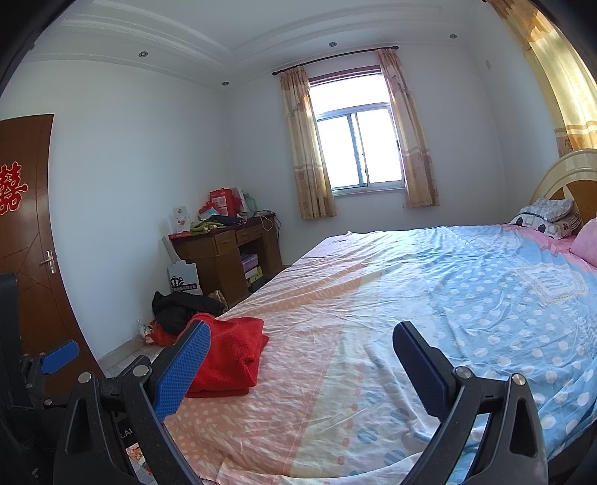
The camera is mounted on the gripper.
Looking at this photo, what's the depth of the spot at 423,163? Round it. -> 1.9 m.
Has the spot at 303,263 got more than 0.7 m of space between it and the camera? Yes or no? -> Yes.
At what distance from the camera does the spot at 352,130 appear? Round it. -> 2.2 m.
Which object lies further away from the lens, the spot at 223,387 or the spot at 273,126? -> The spot at 273,126.
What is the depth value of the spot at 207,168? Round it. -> 2.3 m.
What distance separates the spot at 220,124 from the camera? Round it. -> 2.5 m.
